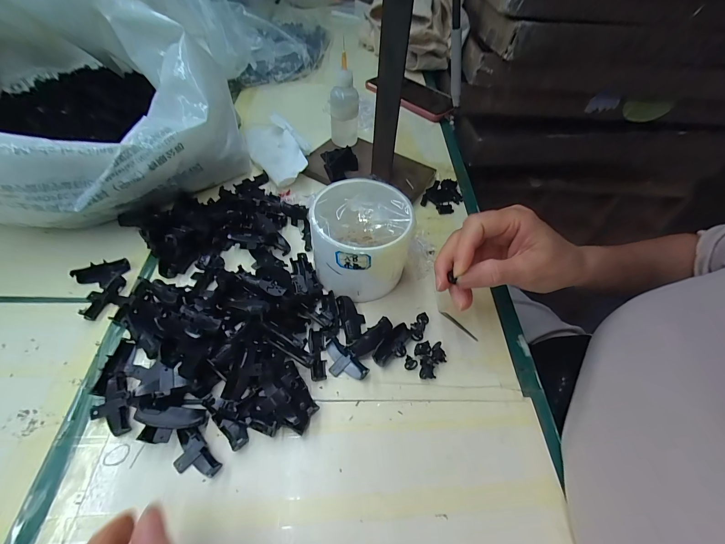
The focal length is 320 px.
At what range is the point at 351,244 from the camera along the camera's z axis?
9.39 inches

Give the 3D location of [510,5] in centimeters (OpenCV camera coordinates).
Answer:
(21.9, -39.5, 46.8)

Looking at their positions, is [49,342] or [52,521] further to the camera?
[49,342]

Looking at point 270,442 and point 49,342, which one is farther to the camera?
point 49,342

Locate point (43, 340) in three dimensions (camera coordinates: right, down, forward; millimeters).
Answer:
(-252, 54, 250)

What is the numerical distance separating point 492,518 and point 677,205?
89.0 cm

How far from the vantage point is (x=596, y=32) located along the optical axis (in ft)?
1.625

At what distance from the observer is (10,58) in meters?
0.354

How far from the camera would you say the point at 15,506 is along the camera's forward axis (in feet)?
0.625

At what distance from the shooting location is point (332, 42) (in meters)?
0.692

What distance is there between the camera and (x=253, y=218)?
32.1 cm

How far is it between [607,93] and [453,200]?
1.550 ft

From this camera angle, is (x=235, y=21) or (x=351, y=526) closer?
(x=351, y=526)

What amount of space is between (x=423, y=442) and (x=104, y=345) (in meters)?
0.256

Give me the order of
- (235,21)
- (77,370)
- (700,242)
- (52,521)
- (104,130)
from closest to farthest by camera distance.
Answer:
(52,521) → (77,370) → (700,242) → (104,130) → (235,21)

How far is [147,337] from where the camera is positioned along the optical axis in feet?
0.810

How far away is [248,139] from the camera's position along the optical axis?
0.419 metres

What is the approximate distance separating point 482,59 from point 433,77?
0.107m

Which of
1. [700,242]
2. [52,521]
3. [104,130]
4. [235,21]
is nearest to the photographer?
[52,521]

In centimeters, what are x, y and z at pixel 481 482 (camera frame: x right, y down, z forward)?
(7.9, 14.0, 21.1)

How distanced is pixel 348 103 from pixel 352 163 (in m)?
0.070

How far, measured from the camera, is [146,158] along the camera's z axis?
0.903 ft
